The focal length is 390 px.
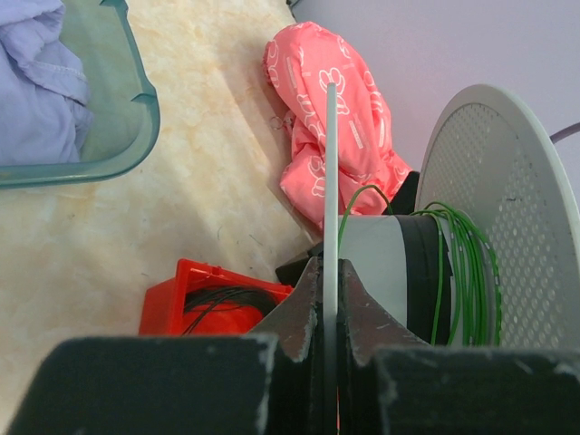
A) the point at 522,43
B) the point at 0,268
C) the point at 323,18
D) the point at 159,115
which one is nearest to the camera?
the point at 0,268

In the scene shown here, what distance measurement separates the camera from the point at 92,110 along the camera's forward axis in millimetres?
394

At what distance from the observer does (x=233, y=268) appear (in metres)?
0.473

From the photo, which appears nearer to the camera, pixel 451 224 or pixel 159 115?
pixel 451 224

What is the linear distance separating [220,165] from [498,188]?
0.414 meters

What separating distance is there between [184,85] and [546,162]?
48.1cm

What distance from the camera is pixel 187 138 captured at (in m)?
0.490

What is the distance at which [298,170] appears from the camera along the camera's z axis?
0.558 metres

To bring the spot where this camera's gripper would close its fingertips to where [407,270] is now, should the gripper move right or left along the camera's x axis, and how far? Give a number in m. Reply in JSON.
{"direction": "right", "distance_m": 0.035}

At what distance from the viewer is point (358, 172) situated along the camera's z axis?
54.5 centimetres

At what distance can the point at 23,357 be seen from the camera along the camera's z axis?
12.29 inches

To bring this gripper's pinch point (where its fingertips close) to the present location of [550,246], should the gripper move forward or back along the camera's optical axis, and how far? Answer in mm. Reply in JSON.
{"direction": "back", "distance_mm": 44}

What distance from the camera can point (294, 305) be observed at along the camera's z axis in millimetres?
97

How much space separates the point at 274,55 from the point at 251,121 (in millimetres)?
99

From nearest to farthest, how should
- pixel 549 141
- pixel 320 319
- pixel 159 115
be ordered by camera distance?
pixel 320 319
pixel 549 141
pixel 159 115

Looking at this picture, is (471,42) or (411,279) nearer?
(411,279)

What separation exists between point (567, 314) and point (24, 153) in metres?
0.365

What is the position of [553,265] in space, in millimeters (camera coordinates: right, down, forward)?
(74, 13, 102)

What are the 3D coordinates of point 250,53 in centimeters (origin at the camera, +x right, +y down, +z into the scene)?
(-6.2, -26.4, 63.7)

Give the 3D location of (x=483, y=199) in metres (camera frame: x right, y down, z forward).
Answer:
(0.078, -0.007, 0.149)

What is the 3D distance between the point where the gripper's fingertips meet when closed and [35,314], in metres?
0.284

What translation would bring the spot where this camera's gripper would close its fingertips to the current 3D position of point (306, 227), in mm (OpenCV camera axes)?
(11, -5, 442)

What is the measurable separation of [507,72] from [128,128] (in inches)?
25.20

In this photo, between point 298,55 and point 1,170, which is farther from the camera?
point 298,55

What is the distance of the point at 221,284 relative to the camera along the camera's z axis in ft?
1.206

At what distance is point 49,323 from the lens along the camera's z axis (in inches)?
13.00

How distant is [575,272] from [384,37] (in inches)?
30.60
